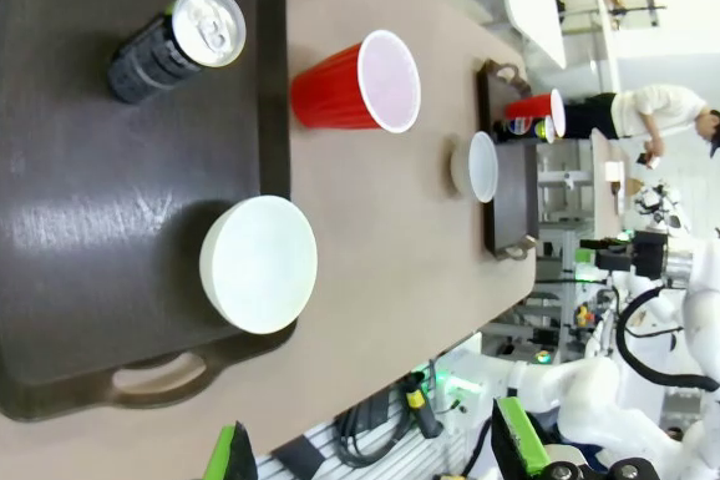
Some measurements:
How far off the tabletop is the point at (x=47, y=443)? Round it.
~0.00m

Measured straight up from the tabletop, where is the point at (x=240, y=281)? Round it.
~0.05m

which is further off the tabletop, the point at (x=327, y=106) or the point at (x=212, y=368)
the point at (x=327, y=106)

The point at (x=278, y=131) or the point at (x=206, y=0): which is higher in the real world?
the point at (x=206, y=0)

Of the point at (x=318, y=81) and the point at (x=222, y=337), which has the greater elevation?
the point at (x=318, y=81)

